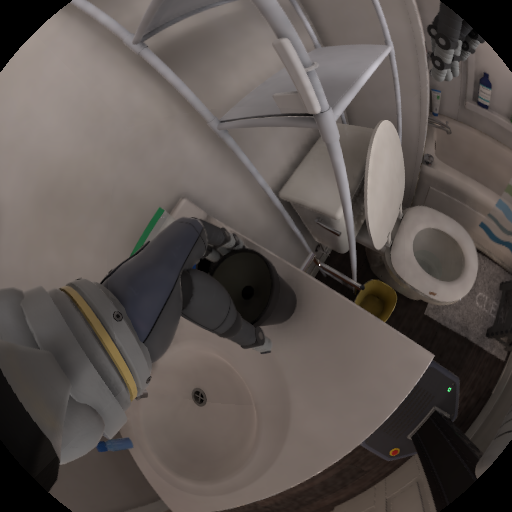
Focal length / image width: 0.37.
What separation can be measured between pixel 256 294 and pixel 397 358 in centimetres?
18.9

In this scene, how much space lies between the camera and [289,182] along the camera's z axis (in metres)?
0.527

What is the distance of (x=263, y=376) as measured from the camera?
235mm

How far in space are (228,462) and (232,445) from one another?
0.144 ft

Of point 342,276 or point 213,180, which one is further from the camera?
point 342,276

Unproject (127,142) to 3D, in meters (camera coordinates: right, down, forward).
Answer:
(-0.227, -0.201, 0.239)

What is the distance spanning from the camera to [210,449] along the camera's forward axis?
277mm

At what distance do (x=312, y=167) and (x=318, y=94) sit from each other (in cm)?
41.7

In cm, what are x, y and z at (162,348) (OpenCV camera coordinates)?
(-4.2, 4.1, 7.1)

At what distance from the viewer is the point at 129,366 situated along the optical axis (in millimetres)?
49

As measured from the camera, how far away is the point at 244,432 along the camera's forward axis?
0.260 m

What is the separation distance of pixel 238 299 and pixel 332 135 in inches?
8.06

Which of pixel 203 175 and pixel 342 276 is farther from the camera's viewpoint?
pixel 342 276

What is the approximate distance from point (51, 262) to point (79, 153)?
210 mm

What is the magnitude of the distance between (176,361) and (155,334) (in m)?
0.390

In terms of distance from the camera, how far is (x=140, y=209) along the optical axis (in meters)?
0.319

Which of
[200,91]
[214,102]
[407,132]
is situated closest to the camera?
[200,91]

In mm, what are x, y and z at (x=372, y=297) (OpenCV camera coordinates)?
(648, 231, 901)

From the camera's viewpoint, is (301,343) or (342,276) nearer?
(301,343)

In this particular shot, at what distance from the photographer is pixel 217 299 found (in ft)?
0.334

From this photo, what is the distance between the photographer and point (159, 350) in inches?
2.70

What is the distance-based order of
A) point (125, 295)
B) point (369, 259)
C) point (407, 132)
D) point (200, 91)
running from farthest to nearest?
point (369, 259) → point (407, 132) → point (200, 91) → point (125, 295)

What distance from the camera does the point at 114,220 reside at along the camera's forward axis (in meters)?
0.289
